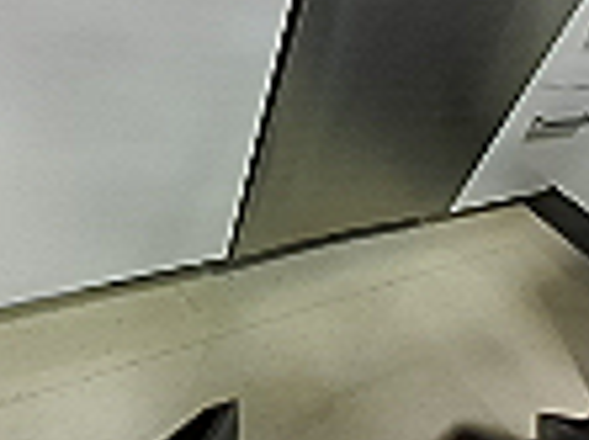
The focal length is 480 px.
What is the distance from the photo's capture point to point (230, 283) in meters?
1.012

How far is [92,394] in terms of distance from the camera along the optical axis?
0.769m

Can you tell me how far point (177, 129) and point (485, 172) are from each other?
2.894 ft

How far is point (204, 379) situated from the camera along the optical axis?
2.729 ft

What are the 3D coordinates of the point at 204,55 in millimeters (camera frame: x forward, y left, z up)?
(604, 112, 205)

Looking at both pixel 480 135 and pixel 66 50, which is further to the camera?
pixel 480 135

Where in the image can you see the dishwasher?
[405, 92]

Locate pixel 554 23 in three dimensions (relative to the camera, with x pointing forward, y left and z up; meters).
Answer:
(0.940, -0.514, 0.389)

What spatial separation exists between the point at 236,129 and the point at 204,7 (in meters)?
0.186

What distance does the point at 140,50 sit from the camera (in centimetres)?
56.9

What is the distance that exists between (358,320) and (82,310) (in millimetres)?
539

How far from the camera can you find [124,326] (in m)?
0.873

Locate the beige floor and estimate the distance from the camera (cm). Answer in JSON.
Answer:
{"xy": [299, 347], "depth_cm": 93.3}

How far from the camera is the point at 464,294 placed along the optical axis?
1.193 meters

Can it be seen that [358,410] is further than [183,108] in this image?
Yes

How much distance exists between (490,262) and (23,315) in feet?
3.690

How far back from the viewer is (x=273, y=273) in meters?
1.070

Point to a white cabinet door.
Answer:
(55, 108)

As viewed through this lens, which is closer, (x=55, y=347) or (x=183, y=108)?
(x=183, y=108)

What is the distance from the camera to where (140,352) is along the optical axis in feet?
2.757
